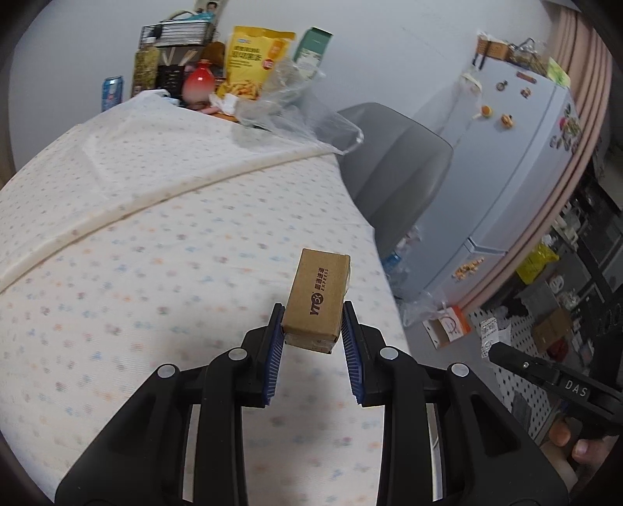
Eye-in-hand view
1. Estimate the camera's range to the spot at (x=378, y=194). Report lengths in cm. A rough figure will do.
71 centimeters.
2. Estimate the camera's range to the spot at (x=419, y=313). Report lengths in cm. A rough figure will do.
96 centimeters.
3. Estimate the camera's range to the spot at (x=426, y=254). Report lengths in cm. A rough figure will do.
112 centimeters.
